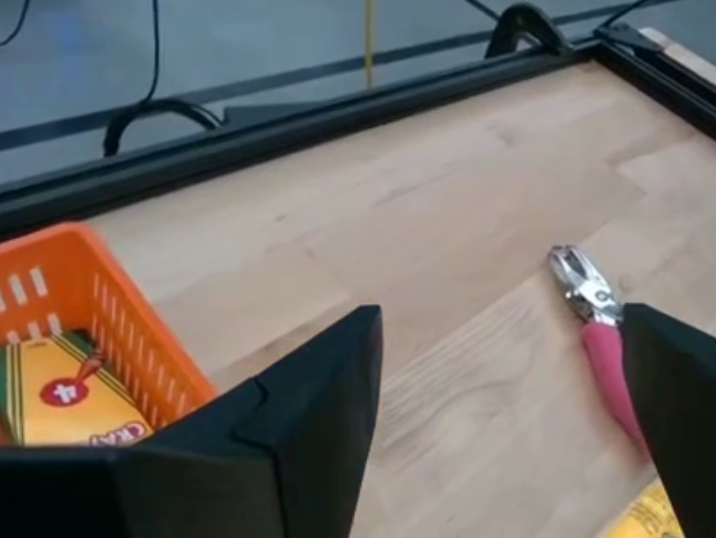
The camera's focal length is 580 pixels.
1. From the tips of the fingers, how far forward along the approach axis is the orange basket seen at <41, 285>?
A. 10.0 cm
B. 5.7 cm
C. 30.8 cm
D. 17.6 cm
A
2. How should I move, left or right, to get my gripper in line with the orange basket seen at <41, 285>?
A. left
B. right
A
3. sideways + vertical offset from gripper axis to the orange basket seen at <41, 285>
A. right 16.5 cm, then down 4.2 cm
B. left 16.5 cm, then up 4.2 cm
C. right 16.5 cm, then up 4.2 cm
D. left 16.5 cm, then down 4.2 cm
D
